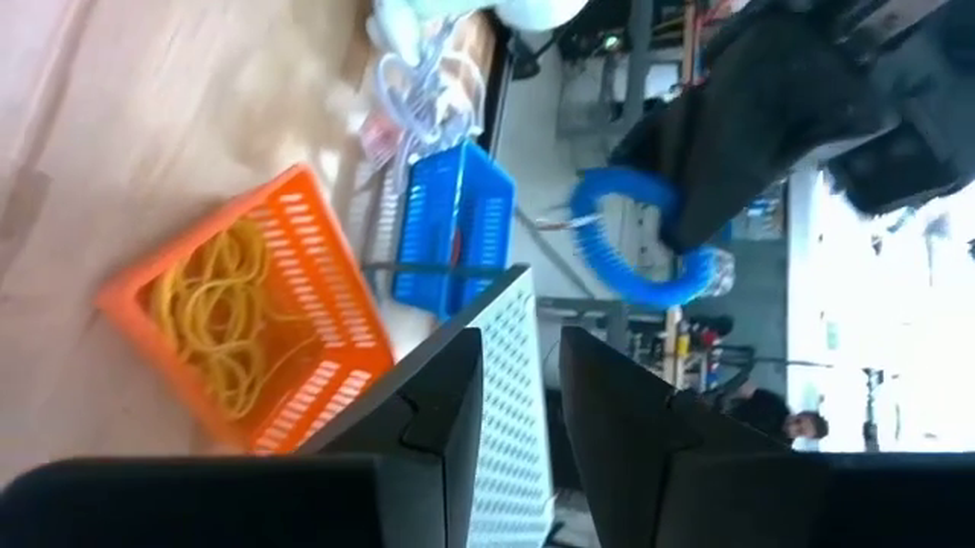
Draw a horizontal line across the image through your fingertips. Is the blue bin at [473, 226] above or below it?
Above
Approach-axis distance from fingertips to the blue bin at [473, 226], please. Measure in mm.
393
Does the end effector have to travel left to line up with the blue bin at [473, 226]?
Yes
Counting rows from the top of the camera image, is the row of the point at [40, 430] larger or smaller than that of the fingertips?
Larger
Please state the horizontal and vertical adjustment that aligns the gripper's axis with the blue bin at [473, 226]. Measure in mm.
left 23, down 79
